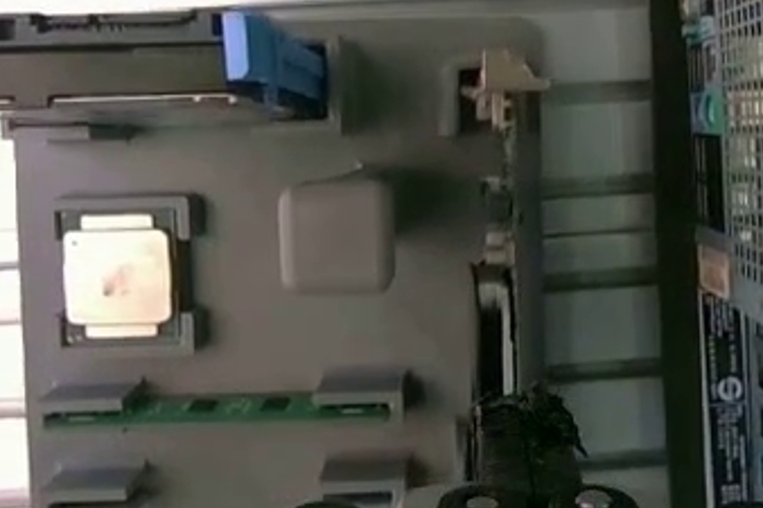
In this picture, how far from the camera is the grey block at (337,222), in centimetres? Answer in JSON. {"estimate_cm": 23.1}
For a 1 centimeter opening, is the grey block at (337,222) narrow enough? Answer in JSON. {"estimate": false}
